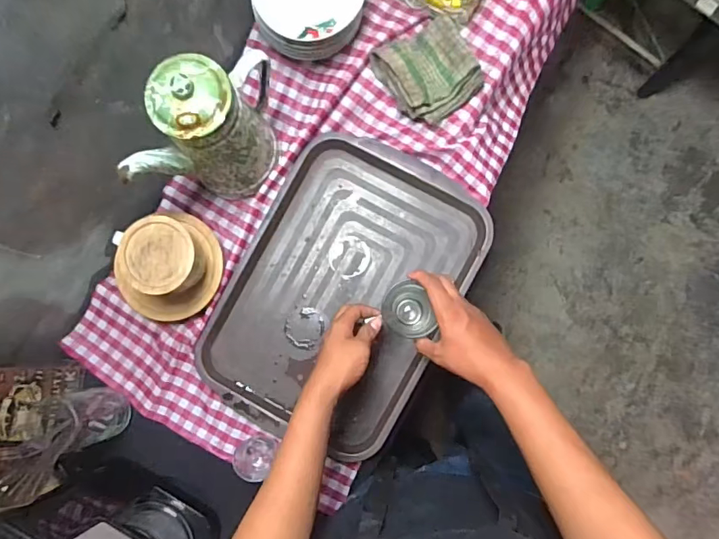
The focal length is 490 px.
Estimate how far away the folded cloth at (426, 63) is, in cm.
67.3
